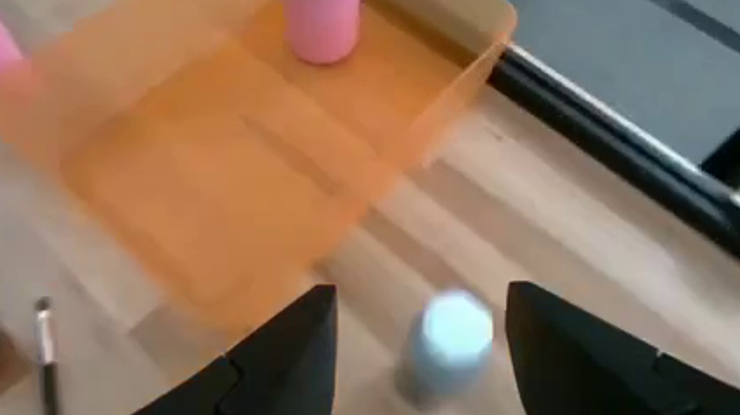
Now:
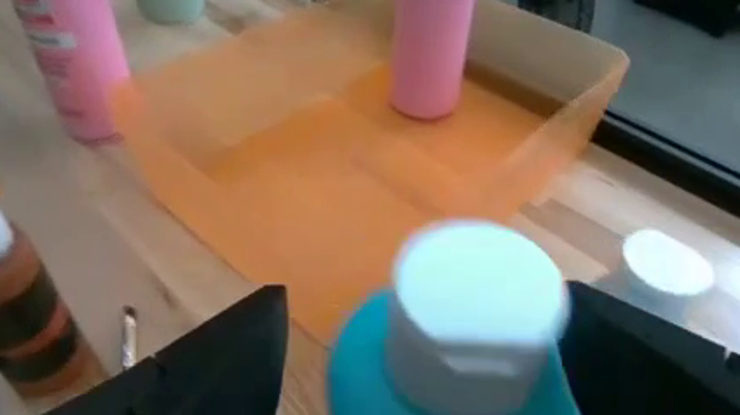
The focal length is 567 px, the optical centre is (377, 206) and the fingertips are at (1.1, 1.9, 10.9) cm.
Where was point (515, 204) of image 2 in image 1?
[403, 168]
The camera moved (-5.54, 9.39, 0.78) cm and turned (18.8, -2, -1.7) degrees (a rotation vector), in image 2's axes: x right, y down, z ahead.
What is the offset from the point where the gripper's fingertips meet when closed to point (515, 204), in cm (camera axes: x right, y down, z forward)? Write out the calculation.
Match in image 1: (403, 168)
Lens distortion: small
Corrected for the turn = (403, 168) rotated by (-18.8, 2, 1.7) degrees = (423, 359)
Parallax in y = 359 - 204 = 155 px
Pixels from centre = 359 - 206 = 153 px
Depth = (focal length · move down - pixels from centre · move ahead) / parallax = (567 · 9.39 - 153 · 0.78) / 155 = (5324.13 - 119.34) / 155 = 5204.79 / 155 = 33.6 cm
Right of the camera = (x - centre x) · depth / focal length = (515 - 377) · 33.6 / 567 = 8.2 cm
Down from the camera = (y - centre y) · depth / focal length = (204 - 206) · 33.6 / 567 = -0.1 cm
From the fingertips = (right, down, depth) - fingertips = (8.2, -0.1, 33.6) - (1.1, 1.9, 10.9) = (7.1, -2.0, 22.7) cm
Between the fingers? no
